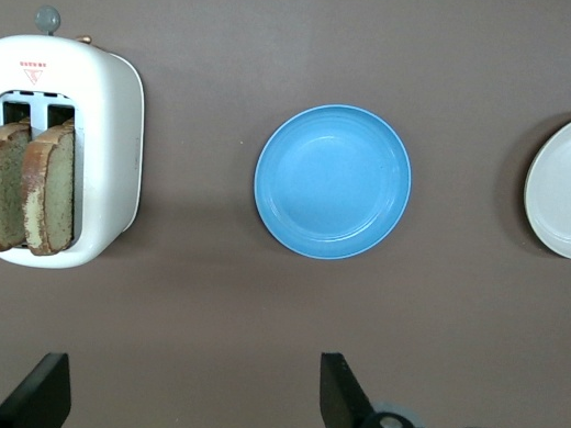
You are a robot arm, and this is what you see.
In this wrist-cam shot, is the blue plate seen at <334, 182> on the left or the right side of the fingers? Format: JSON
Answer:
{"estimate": "right"}
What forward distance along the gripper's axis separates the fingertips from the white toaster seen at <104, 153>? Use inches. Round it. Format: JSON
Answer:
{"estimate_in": 10}
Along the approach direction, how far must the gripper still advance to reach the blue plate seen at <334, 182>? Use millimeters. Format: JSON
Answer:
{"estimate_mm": 400}
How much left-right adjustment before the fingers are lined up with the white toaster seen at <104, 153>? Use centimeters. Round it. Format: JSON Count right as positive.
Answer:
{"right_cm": -10}
